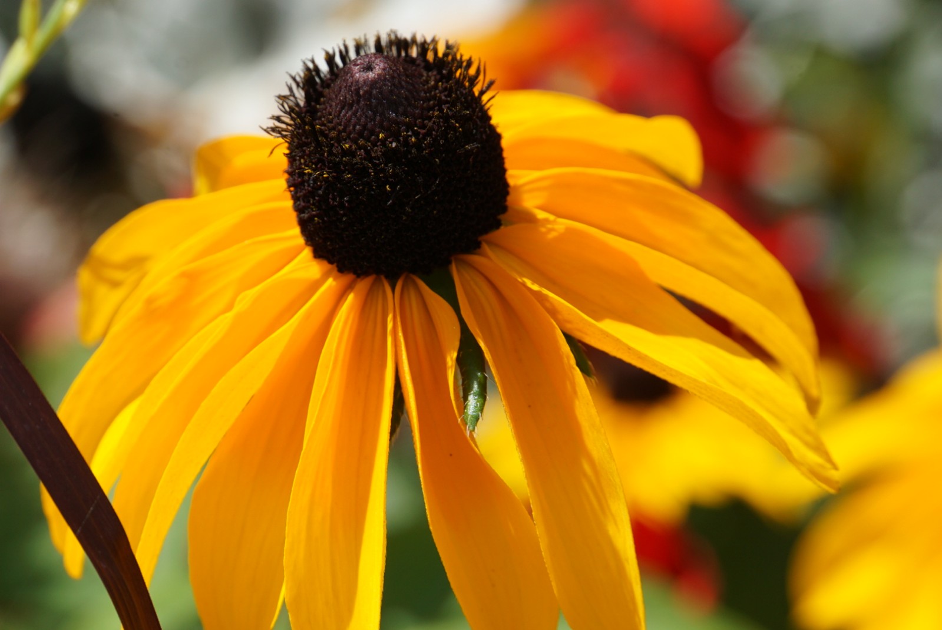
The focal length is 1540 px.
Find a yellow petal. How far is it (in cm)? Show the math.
Location: (655, 332)
Opposite edges: (505, 228), (836, 477)
Size in pixels = √((836 - 505)² + (477 - 228)²) = 414 px
Actual size ≈ 3.3 cm
Distance = focal length · actual size / size in pixels = 1540 · 3.3 / 414 = 12.3 cm
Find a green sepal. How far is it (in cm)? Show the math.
Location: (465, 352)
Opposite edges: (443, 267), (476, 426)
Size in pixels = √((476 - 443)² + (426 - 267)²) = 162 px
Actual size ≈ 1.3 cm
Distance = focal length · actual size / size in pixels = 1540 · 1.3 / 162 = 12.4 cm
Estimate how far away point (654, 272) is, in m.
0.127
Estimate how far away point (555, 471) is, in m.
0.114
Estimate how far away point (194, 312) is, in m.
0.131
